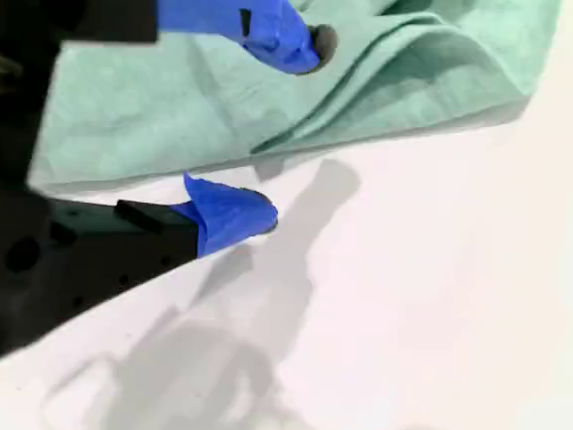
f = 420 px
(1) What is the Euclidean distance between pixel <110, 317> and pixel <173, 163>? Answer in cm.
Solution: 8.3 cm.
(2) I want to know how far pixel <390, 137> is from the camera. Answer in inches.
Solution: 6.9 in.
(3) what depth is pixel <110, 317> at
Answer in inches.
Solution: 8.0 in.
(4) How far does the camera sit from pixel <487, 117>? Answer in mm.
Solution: 160 mm.
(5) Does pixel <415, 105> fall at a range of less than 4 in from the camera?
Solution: No.
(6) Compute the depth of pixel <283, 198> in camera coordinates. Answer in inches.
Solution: 7.3 in.
